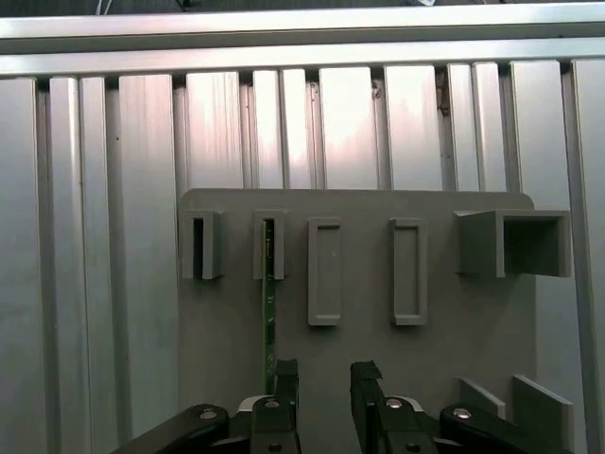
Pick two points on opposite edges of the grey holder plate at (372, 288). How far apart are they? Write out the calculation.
Physical span ≈ 20.5 cm
Opposite edges: (181, 320), (534, 323)
Span in the image = sqrt((534 - 181)^2 + (323 - 320)^2) = 353 px
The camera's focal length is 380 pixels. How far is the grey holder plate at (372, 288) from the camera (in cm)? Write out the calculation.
Depth = focal length * physical span / span in the image = 380 * 20.5 / 353 = 22.1 cm
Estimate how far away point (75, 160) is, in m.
0.22
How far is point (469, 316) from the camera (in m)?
0.22
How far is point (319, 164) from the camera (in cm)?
22.4
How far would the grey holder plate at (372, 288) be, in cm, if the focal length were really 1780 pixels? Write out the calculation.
Depth = focal length * physical span / span in the image = 1780 * 20.5 / 353 = 103.4 cm
